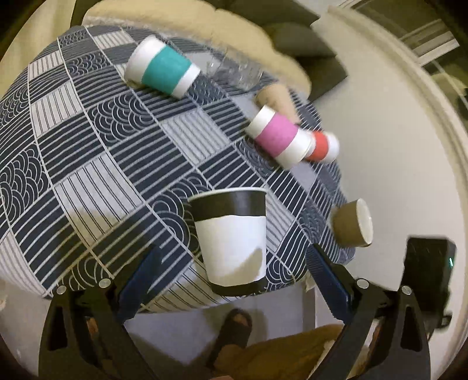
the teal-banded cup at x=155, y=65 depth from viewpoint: 16 cm
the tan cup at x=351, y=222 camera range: 29 cm
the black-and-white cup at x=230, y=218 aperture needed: 6 cm
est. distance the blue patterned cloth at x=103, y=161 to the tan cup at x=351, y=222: 40 cm
